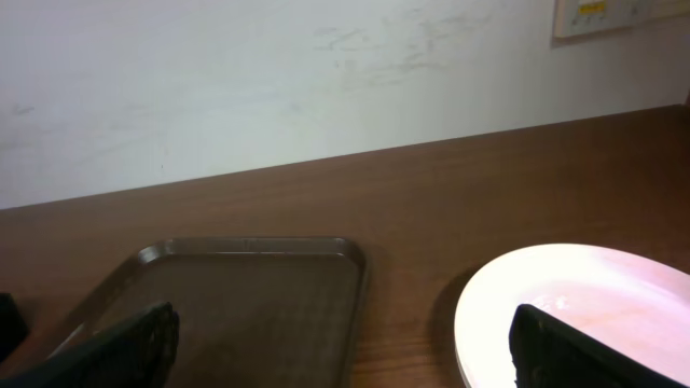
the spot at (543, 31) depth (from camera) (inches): 21
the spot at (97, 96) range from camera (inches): 23
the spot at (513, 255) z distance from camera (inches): 12
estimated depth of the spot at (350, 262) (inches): 15
